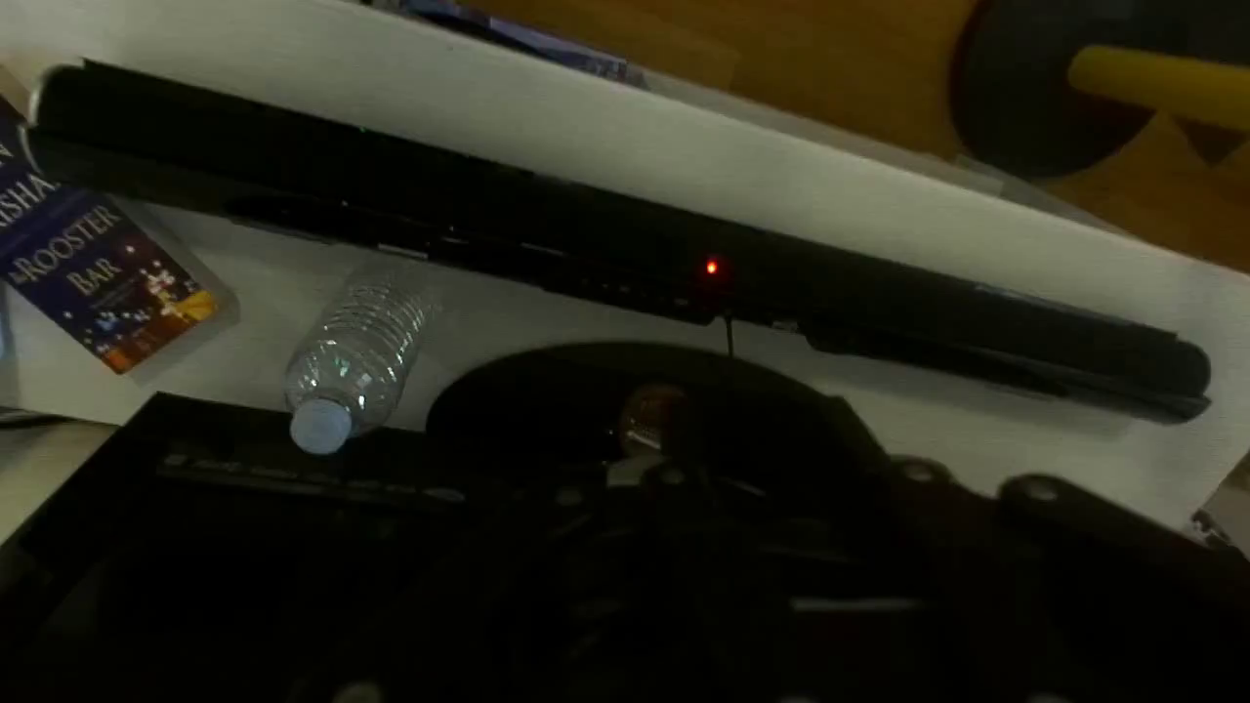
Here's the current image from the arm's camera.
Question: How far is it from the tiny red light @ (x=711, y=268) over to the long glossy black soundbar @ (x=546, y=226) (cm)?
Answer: about 11.1 cm

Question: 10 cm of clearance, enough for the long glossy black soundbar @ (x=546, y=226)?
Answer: yes

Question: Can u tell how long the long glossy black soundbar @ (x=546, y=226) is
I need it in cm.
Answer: about 84.4 cm

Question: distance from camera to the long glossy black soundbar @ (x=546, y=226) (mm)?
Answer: about 454 mm

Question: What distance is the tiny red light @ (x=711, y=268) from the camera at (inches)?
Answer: about 18.7 in

